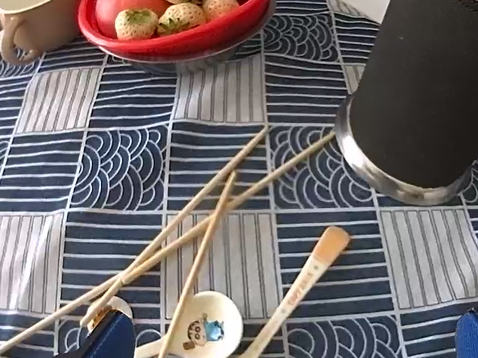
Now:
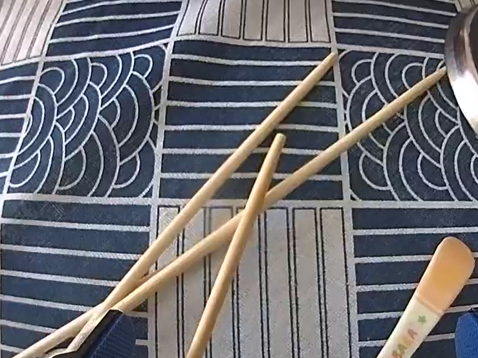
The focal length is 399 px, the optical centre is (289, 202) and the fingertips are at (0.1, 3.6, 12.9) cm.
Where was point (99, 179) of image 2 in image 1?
[130, 200]
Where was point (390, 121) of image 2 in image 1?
[298, 165]
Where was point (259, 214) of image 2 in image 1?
[222, 214]
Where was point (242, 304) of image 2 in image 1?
[214, 263]
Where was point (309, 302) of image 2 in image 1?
[252, 263]
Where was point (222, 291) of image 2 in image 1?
[202, 258]
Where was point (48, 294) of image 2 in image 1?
[97, 266]
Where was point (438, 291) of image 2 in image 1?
[325, 253]
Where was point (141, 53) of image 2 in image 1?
[153, 129]
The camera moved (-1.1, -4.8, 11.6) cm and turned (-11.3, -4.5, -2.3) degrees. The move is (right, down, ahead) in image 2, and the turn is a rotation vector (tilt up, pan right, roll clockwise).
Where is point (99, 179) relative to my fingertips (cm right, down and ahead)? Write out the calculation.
Match in image 1: (130, 200)
Lens distortion: large, but it mostly cancels out here
Without the rotation = (130, 200) rotated by (11.3, 4.5, 2.3) degrees = (164, 116)
Disparity in x = 164 - 99 = 65 px
Pixels from centre = 164 - 289 = -125 px
Depth = (focal length · move right - pixels from centre · move ahead) / disparity = (399 · (-1.1) - (-125) · 11.6) / 65 = (-438.9 - (-1450)) / 65 = 1011.1 / 65 = 15.6 cm
Right of the camera ≈ -8.2 cm
Down from the camera ≈ -1.0 cm
Offset = (right, down, depth) - fingertips = (-8.2, -1.0, 15.6) - (0.1, 3.6, 12.9) = (-8.3, -4.6, 2.7) cm
Would closing now pinch that exact spot? no
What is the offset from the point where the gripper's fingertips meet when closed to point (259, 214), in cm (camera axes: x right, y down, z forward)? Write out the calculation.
Match in image 1: (222, 214)
Lens distortion: small
Without the rotation = (222, 214) rotated by (11.3, 4.5, 2.3) degrees = (254, 133)
Disparity in y = 133 - 214 = -81 px
Pixels from centre = 133 - 202 = -69 px
Depth = (focal length · move down - pixels from centre · move ahead) / disparity = (399 · (-4.8) - (-69) · 11.6) / (-81) = (-1915.2 - (-800.4)) / (-81) = -1114.8 / (-81) = 13.8 cm
Right of the camera = (x - centre x) · depth / focal length = (259 - 289) · 13.8 / 399 = -1.0 cm
Down from the camera = (y - centre y) · depth / focal length = (214 - 202) · 13.8 / 399 = 0.4 cm
Offset = (right, down, depth) - fingertips = (-1.0, 0.4, 13.8) - (0.1, 3.6, 12.9) = (-1.1, -3.2, 0.9) cm
Would closing now pinch that exact spot? no
